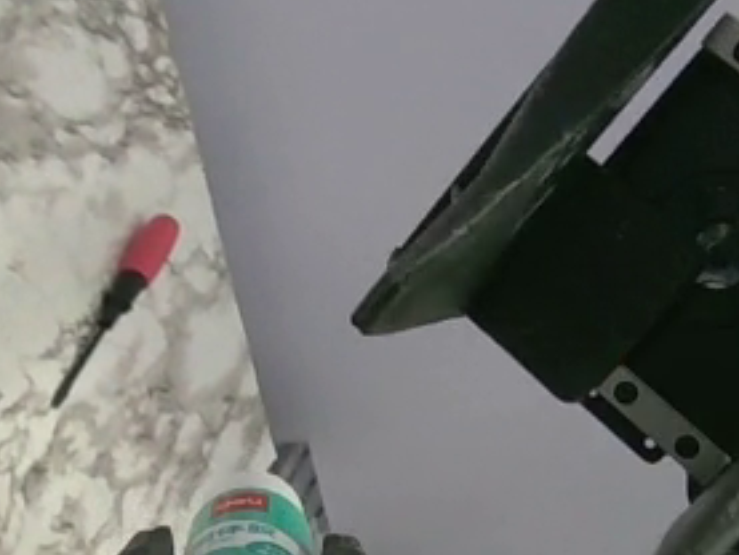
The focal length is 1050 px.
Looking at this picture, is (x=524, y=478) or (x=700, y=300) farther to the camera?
(x=524, y=478)

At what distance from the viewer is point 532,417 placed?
823mm

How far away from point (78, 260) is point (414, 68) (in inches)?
11.01

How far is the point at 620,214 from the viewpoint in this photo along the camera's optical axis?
0.865ft

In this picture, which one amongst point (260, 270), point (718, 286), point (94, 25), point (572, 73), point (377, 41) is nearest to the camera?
point (572, 73)

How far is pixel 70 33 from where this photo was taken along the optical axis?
614 millimetres

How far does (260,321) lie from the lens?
2.768 ft

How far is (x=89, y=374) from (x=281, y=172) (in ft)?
0.86

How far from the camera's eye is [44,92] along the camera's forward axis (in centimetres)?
57.9

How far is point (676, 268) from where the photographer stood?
259mm

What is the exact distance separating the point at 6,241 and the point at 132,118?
167 mm

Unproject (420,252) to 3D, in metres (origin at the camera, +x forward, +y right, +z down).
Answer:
(0.204, 0.009, -0.004)

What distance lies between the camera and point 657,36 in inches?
9.62

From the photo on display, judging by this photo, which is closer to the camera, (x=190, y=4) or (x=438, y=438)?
(x=190, y=4)

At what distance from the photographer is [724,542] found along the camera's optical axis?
186 millimetres

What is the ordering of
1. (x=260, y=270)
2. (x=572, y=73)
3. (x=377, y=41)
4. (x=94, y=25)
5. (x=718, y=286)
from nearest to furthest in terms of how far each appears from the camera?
(x=572, y=73) → (x=718, y=286) → (x=94, y=25) → (x=377, y=41) → (x=260, y=270)

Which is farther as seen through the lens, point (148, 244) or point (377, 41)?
point (377, 41)

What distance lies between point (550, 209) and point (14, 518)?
352 mm

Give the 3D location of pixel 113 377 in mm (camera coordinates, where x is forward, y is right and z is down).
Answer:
(614, -153, 59)

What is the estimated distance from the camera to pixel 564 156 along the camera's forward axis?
0.765ft

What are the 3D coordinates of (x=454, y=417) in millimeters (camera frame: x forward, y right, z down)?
(838, 68, 113)

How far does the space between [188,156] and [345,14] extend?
144 mm
